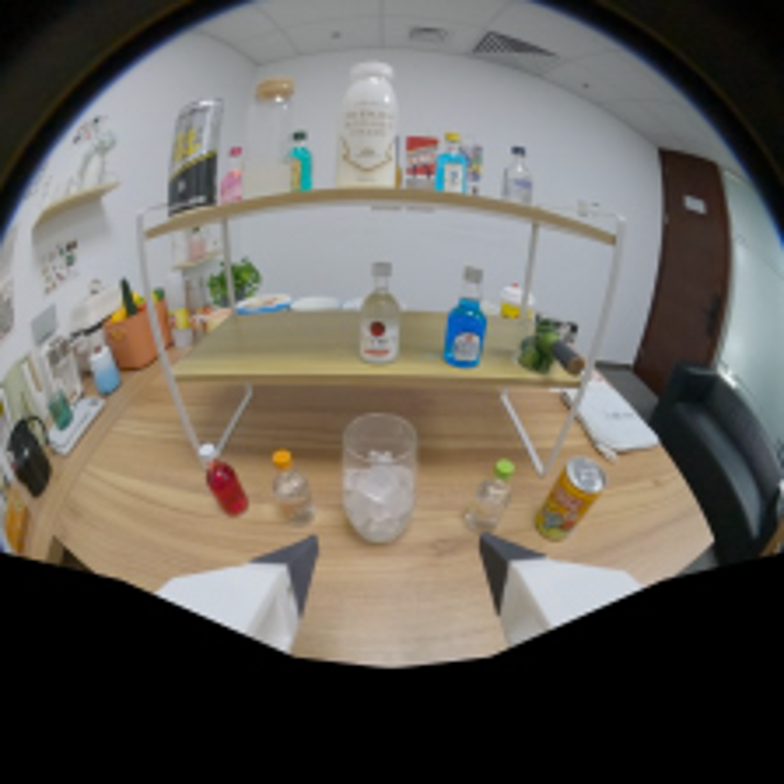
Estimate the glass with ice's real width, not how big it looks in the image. roughly 0.059 m
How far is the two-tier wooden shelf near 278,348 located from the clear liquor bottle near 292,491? roughly 0.162 m
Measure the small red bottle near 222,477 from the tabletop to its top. roughly 0.097 m
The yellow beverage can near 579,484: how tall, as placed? roughly 0.095 m
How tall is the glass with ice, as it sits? roughly 0.132 m
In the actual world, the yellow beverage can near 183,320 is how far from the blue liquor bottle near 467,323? roughly 0.746 m
